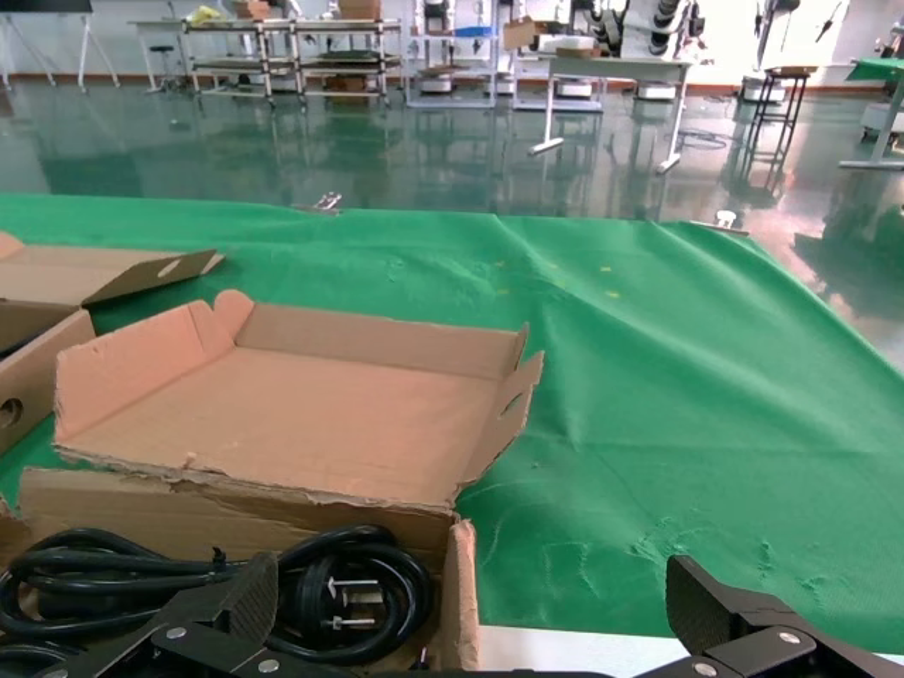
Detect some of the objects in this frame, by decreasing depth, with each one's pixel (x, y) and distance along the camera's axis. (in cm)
- metal shelf cart: [260, 67], 471.7 cm
- metal shelf cart: [428, 55], 444.1 cm
- metal shelf cart: [375, 61], 437.9 cm
- metal shelf cart: [579, 105], 408.7 cm
- black stool: [798, 75], 334.9 cm
- open cardboard box: [520, 33], 294.2 cm
- open cardboard box: [44, 290], 44.3 cm
- open cardboard box: [239, 425], 33.8 cm
- black power cable: [89, 582], 24.0 cm

